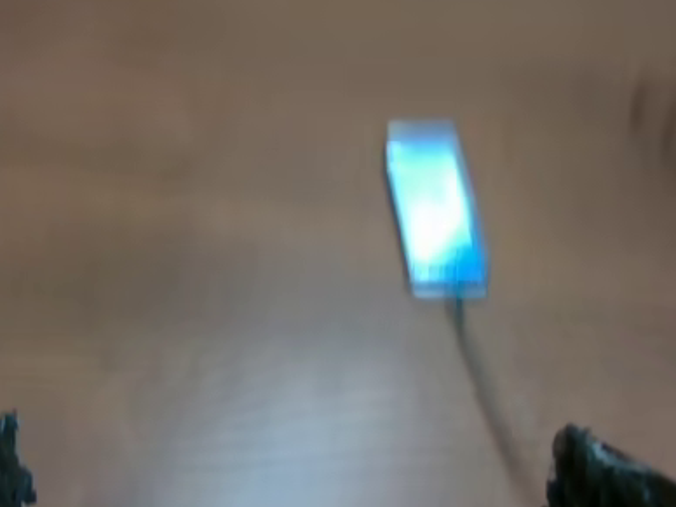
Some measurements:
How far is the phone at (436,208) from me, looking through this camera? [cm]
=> about 53.2 cm
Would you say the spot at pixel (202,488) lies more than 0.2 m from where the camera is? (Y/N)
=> Y
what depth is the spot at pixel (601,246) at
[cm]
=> about 56.4 cm
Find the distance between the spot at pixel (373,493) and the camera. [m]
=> about 0.411 m
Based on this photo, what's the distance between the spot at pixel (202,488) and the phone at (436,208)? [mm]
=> about 312 mm
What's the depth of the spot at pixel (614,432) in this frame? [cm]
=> about 47.6 cm
